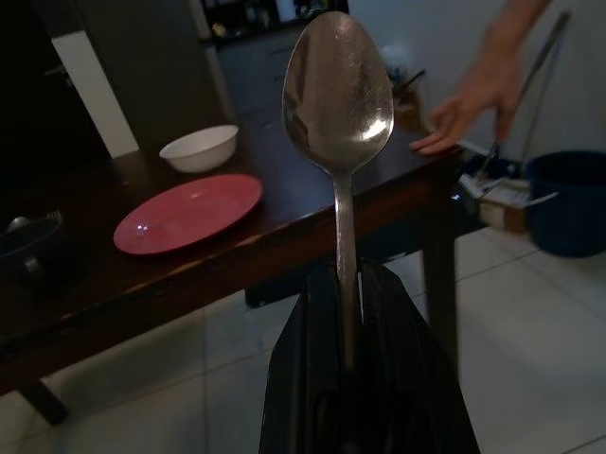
What is the Euclidean distance between point (x=312, y=37) and point (x=399, y=349)? Answer in m. No need to be exact. Reply in plain English.
0.12 metres or so.
Of point (x=312, y=37) and point (x=182, y=203), is the latter farther from the camera?
Yes
Report the depth value at point (x=332, y=292). Answer in m. No need to be exact. Reply in plain English.
Point (x=332, y=292) sits about 0.09 metres away.
What's the camera's distance to point (x=51, y=227)? Answer in m. No need to be exact. Reply in plain English.
The camera is 0.49 metres from point (x=51, y=227).
Between point (x=447, y=166) and point (x=399, y=349), which is at greater depth? Reply in plain English.
Point (x=447, y=166), by depth.
How far into the scene is point (x=482, y=86), counting from the camera? Answer in m. No need to be exact. Reply in plain English.
Somewhere near 0.47 metres.
What's the length of the vector from point (x=51, y=227) to point (x=182, y=203)? Answer in m. No need to be exact. Reply in plain English.
approx 0.17 metres
